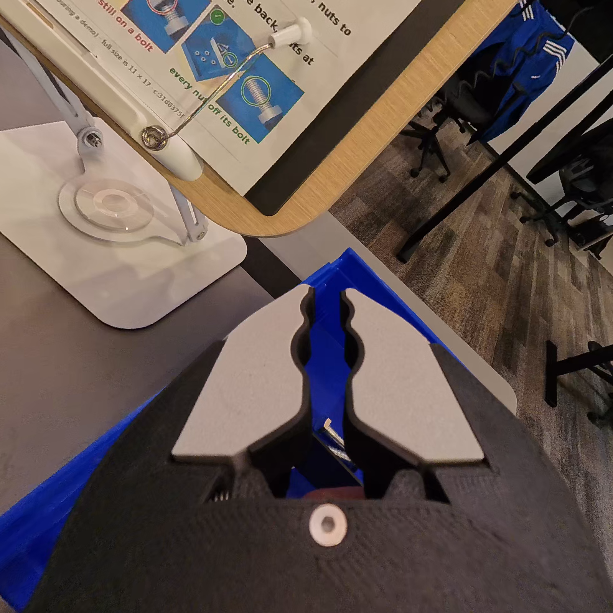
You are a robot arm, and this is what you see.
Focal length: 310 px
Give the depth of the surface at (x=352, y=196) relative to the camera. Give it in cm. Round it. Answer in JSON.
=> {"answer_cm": 190}
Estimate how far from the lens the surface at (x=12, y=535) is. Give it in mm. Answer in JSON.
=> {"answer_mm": 141}
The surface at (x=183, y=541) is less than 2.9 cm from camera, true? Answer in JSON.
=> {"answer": false}
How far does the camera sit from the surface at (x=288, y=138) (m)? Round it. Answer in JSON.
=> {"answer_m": 0.16}
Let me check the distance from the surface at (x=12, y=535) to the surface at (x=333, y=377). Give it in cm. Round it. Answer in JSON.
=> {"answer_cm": 25}
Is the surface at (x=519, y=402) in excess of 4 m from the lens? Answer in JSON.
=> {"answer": false}
